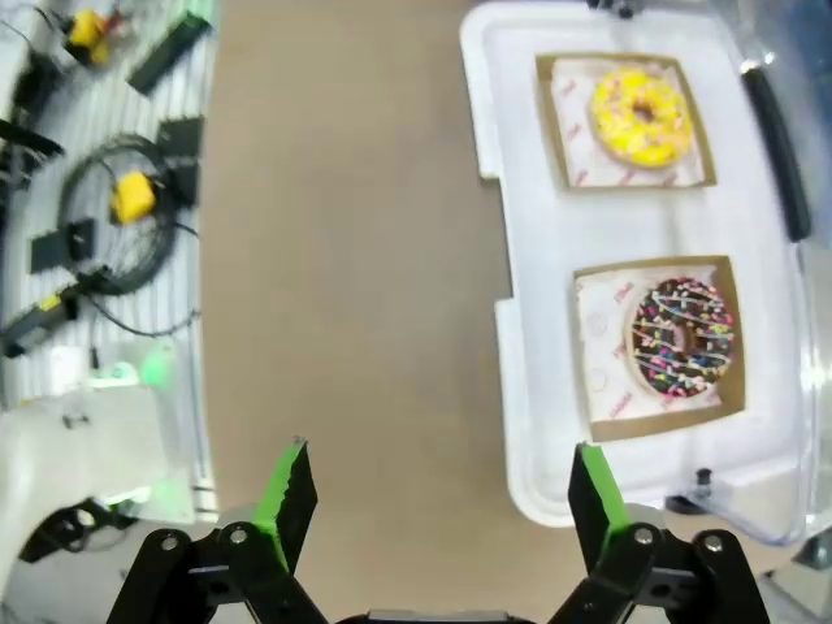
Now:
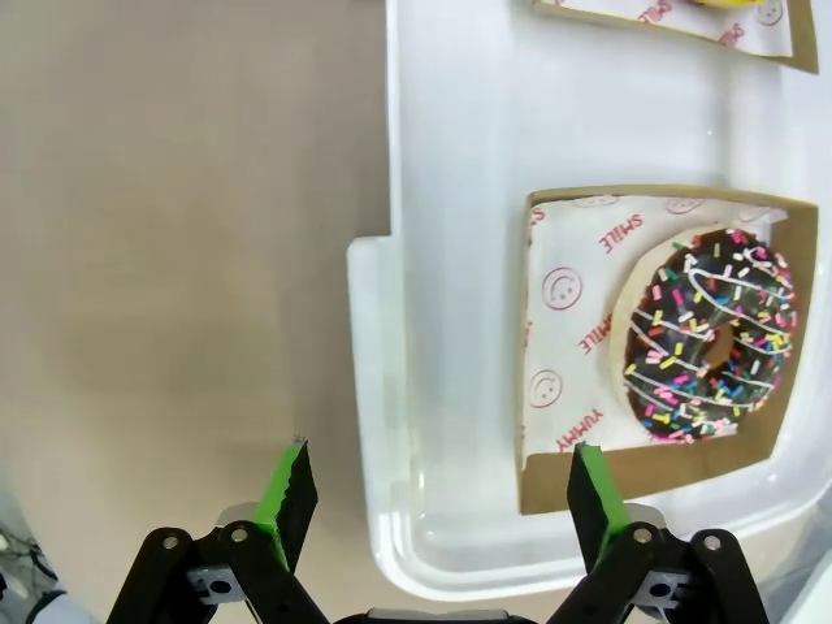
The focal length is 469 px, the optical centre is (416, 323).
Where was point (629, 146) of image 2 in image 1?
[621, 248]
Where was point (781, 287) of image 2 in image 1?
[711, 300]
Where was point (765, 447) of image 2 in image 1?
[739, 404]
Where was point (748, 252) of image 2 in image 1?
[686, 284]
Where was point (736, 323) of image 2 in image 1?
[690, 323]
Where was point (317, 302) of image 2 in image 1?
[475, 340]
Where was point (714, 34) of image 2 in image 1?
[659, 181]
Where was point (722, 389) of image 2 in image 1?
[691, 359]
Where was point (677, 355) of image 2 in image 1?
[657, 338]
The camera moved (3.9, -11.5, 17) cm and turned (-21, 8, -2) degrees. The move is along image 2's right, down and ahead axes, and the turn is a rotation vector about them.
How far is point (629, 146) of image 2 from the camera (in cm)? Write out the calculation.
In image 1: (621, 248)
Lens distortion: too large to triangulate
Depth by eye ~ 16.8 cm
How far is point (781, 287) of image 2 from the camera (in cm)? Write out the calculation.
In image 1: (711, 300)
Lens distortion: too large to triangulate
Depth by eye ~ 15.2 cm
